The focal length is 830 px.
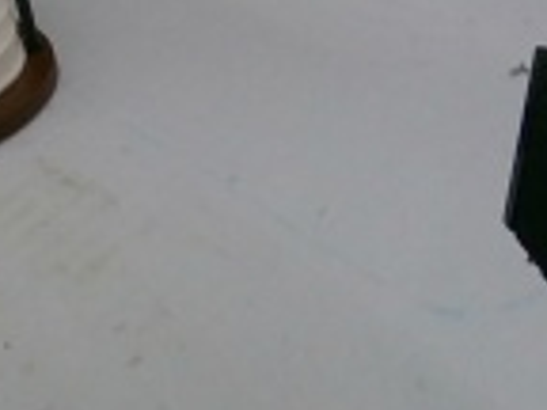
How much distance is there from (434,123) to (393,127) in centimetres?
1.6

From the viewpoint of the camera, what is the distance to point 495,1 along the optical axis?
39.9 cm

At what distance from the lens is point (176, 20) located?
0.408 metres

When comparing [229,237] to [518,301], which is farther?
[229,237]

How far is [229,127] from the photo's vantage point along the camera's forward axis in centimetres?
34.4

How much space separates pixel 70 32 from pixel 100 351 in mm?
205

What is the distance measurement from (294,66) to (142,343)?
160 millimetres

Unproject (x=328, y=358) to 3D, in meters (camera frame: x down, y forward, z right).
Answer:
(0.046, 0.259, 0.015)

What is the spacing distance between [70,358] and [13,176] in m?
0.099

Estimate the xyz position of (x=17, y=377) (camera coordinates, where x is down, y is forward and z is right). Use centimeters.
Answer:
(5.5, 25.6, -8.1)

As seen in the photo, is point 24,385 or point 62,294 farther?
point 62,294

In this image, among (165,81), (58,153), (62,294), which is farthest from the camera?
(165,81)

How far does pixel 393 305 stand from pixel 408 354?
0.062 ft

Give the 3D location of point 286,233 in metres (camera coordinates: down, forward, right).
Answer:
(0.010, 0.298, 0.004)

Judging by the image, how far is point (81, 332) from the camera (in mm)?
269

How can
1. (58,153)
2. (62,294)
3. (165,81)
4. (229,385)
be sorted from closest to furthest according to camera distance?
1. (229,385)
2. (62,294)
3. (58,153)
4. (165,81)

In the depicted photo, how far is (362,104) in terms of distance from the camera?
350 mm

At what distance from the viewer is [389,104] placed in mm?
349

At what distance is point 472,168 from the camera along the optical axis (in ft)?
1.042

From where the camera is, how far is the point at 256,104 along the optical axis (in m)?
0.354

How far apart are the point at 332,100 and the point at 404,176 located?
0.054 m

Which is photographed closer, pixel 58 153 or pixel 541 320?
pixel 541 320

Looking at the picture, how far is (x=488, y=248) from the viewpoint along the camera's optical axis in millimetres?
290
